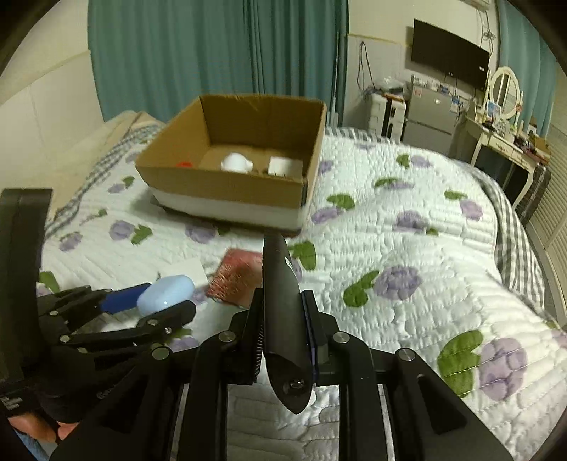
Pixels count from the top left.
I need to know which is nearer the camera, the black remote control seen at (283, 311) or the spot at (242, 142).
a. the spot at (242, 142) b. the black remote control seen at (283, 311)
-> b. the black remote control seen at (283, 311)
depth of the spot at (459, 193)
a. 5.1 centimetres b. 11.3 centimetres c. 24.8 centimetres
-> c. 24.8 centimetres
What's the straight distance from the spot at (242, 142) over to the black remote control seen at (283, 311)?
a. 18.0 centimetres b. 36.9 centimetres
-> b. 36.9 centimetres
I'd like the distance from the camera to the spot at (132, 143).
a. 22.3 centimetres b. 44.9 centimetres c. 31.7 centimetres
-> b. 44.9 centimetres
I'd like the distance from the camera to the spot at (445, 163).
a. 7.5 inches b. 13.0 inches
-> b. 13.0 inches
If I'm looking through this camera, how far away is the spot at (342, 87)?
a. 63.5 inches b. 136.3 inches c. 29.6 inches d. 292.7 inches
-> a. 63.5 inches
